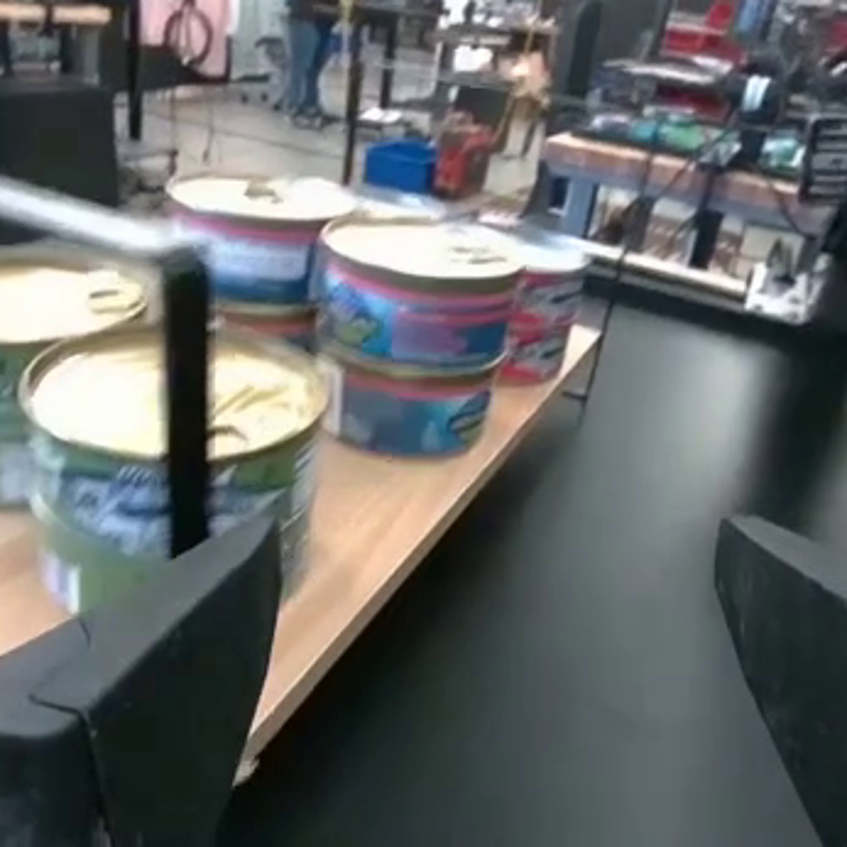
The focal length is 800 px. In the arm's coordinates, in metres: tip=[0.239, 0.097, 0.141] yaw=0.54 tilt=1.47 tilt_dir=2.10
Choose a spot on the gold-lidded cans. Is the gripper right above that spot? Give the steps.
Gold-lidded cans: pixel (108, 407)
Spot straight below the gripper: below the image
Gap right in the image ≈ -0.100 m
Gap up in the image ≈ 0.112 m
Image right, in the arm's axes = (cos(yaw), sin(yaw)) = (cos(0.54), sin(0.54)) = (0.858, 0.514)
Image up, in the arm's axes = (-sin(yaw), cos(yaw)) = (-0.514, 0.858)
Move = gap right × image right + gap up × image up = -0.100 × (0.858, 0.514) + 0.112 × (-0.514, 0.858) = (-0.143, 0.045) m
Goal = tip + move = (0.239, 0.097) + (-0.143, 0.045) = (0.096, 0.142) m
Distance to move = √((-0.143)² + 0.045²) = 0.150 m
Lined up (within 0.02 m)? 0.150 ≥ 0.02, so no
